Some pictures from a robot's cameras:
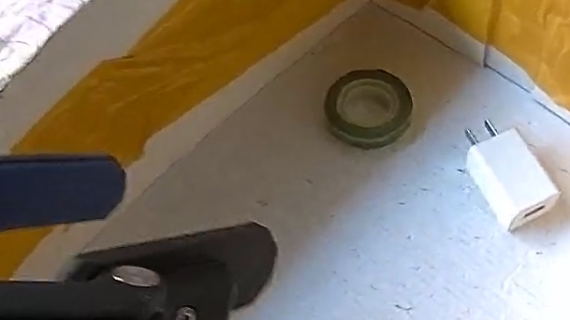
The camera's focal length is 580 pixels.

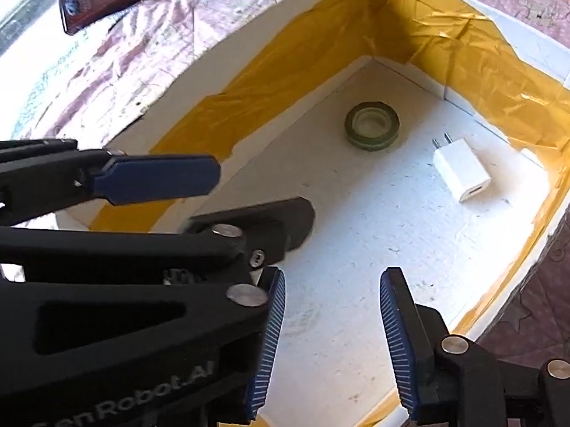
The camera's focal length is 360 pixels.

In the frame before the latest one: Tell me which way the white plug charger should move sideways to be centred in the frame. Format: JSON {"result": "left"}
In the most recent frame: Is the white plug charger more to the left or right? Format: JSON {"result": "right"}
